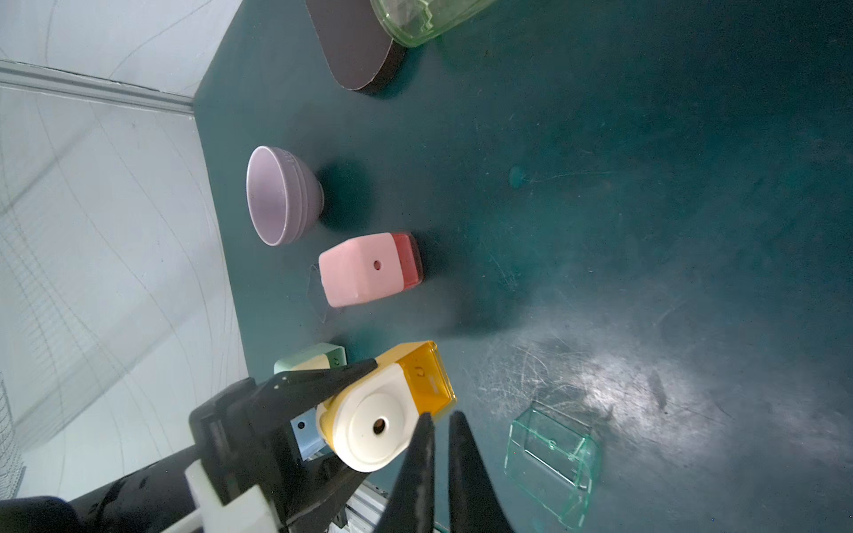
From the camera, how far is the pink sharpener? Answer in centimetres. Roughly is fine. Tell me briefly.
Answer:
Looks like 25 cm.
length the pink sharpener please
Answer in centimetres. Roughly is fine. Tell me briefly.
Answer:
Estimated 10 cm.
